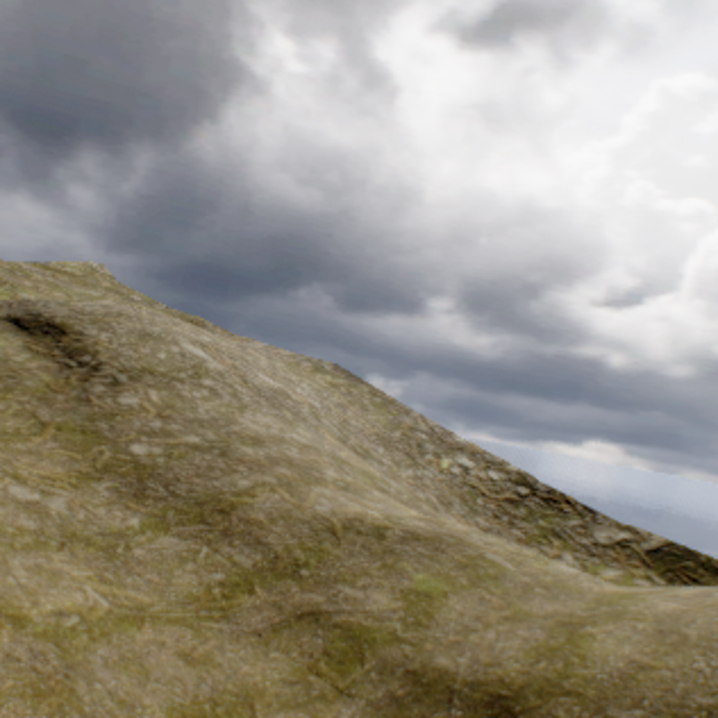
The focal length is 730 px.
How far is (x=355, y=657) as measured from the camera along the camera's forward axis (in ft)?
46.5

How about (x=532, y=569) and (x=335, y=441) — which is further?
(x=335, y=441)

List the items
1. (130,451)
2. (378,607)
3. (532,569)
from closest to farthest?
(378,607) < (532,569) < (130,451)

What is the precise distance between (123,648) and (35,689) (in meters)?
2.20

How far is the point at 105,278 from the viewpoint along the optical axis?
63534 millimetres

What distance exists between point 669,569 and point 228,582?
90.4 feet

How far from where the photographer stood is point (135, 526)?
17415 millimetres

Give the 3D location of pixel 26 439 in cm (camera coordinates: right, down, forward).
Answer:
(-989, 242, 2028)

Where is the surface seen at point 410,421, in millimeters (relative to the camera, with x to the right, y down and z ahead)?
(2746, 3815, 45264)

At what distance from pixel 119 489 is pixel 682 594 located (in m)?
13.7

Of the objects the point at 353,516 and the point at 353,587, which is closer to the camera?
the point at 353,587

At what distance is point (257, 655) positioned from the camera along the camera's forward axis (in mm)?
13732

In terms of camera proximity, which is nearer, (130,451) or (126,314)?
(130,451)

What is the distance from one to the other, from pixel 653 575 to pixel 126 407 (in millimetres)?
26020

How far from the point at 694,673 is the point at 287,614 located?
23.9ft

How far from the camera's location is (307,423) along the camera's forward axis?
32323 mm

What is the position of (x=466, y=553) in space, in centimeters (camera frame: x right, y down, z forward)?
(254, 489, 1908)

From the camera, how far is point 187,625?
45.9 ft

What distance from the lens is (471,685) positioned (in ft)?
44.0

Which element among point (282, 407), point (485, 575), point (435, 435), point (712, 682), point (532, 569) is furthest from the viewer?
point (435, 435)

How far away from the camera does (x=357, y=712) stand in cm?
1273

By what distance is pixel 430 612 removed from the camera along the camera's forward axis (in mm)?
15922

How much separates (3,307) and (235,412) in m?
14.0
